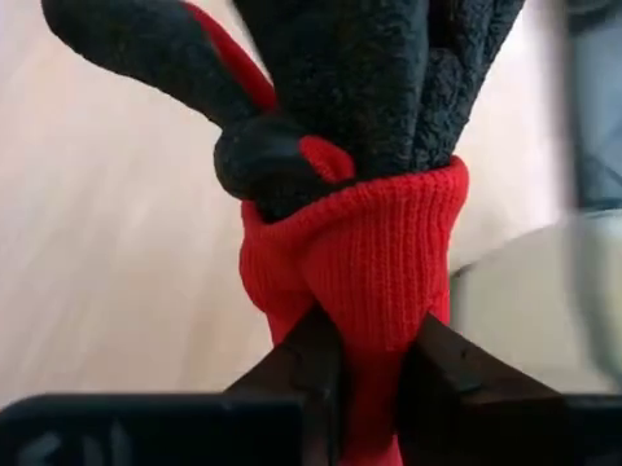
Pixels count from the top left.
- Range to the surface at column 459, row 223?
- 35.1cm.
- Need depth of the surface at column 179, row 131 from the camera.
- 23.9cm.
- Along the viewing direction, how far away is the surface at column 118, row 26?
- 7.4cm.
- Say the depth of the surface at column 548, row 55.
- 52.6cm.
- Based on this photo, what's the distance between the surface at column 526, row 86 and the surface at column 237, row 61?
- 52.5cm.
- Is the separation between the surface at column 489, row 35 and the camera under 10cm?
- Yes.
